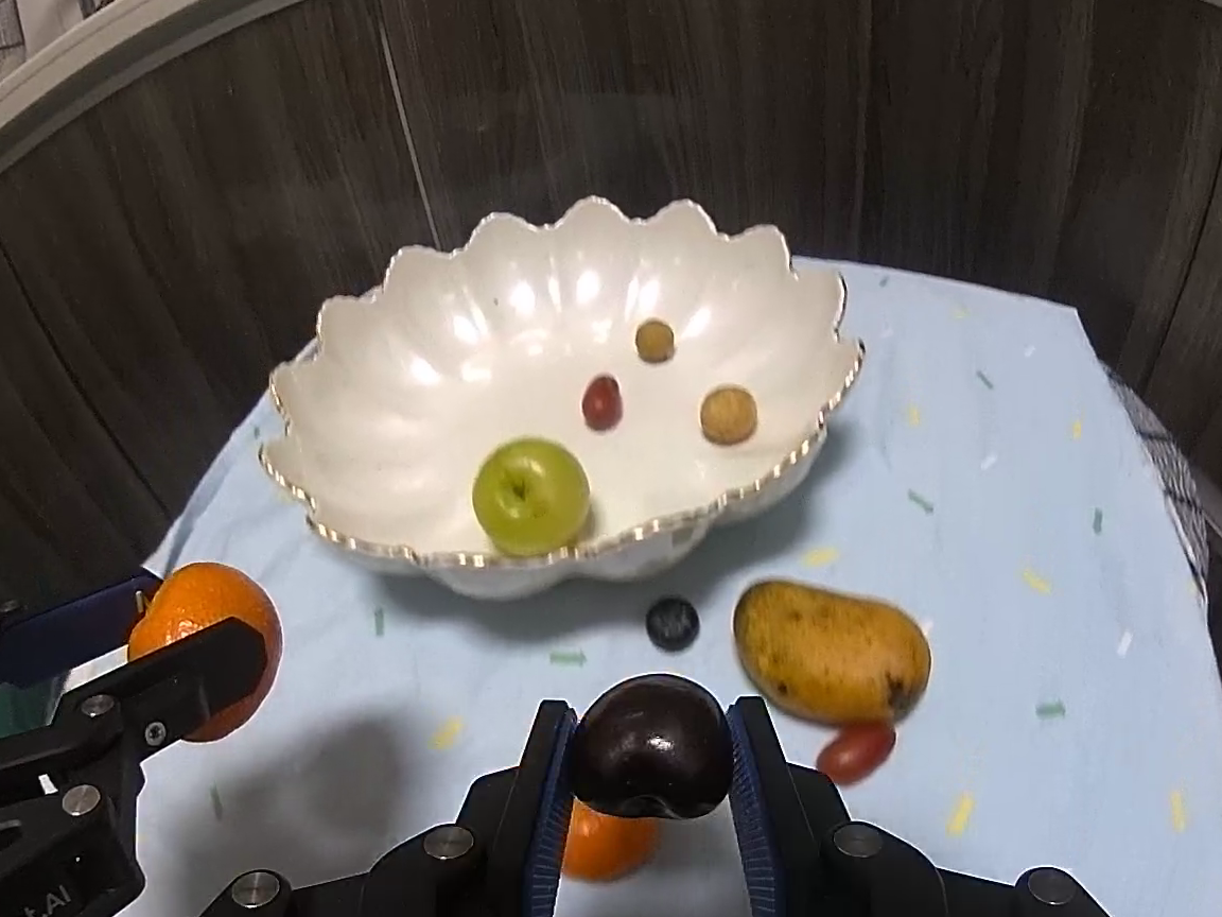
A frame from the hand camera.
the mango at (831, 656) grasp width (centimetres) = 4.5
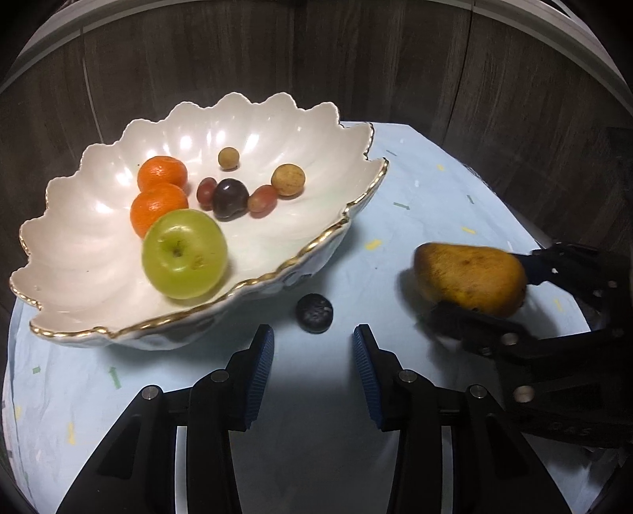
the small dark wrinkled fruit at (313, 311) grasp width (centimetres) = 2.0
